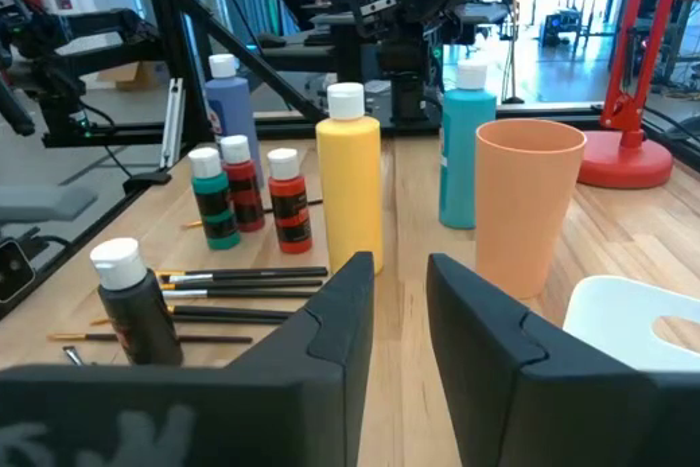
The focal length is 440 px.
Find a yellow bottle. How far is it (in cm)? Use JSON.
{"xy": [349, 131], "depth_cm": 32.1}
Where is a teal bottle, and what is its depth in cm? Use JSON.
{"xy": [209, 176], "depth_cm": 40.9}
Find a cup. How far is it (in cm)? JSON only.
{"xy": [547, 159], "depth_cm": 28.6}
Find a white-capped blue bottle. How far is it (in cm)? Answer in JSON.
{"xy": [469, 102], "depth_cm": 39.0}
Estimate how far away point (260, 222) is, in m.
0.47
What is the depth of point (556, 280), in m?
0.38
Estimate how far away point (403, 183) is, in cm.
56.3
